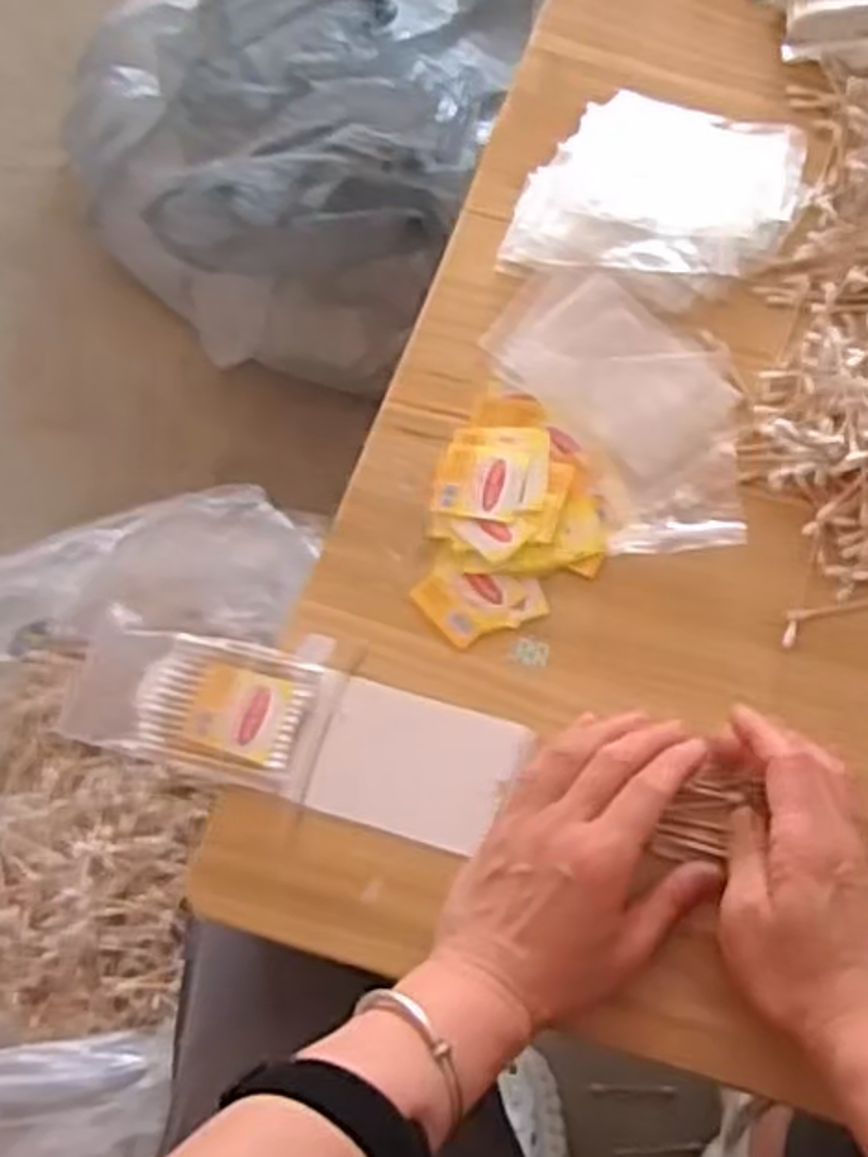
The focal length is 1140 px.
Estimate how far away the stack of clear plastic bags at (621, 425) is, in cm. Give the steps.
Edges: (546, 277), (725, 545)
True span ≈ 16.0 cm
Span in the image = √((725 - 546)² + (545 - 277)²) = 322 px
Depth = focal length × true span / span in the image = 1140 × 16.0 / 322 = 56.6 cm
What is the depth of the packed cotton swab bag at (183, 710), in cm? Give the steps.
Edges: (71, 682), (319, 732)
True span ≈ 11.8 cm
Span in the image = √((319 - 71)² + (732 - 682)²) = 253 px
Depth = focal length × true span / span in the image = 1140 × 11.8 / 253 = 53.2 cm
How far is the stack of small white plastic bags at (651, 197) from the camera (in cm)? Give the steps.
Edges: (526, 180), (802, 197)
True span ≈ 14.6 cm
Span in the image = √((802 - 526)² + (197 - 180)²) = 277 px
Depth = focal length × true span / span in the image = 1140 × 14.6 / 277 = 60.1 cm
